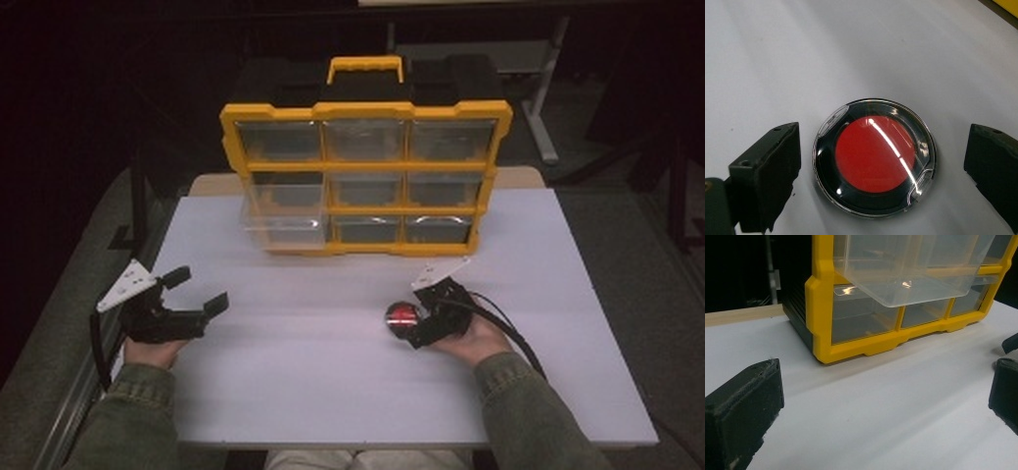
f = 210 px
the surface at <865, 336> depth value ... 30.7 cm.
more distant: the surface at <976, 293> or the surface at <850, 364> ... The surface at <976, 293>.
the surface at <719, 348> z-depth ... 28.9 cm.
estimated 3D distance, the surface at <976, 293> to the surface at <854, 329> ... 28.1 cm.
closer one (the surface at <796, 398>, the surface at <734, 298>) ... The surface at <796, 398>.
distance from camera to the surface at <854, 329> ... 29.0 cm.
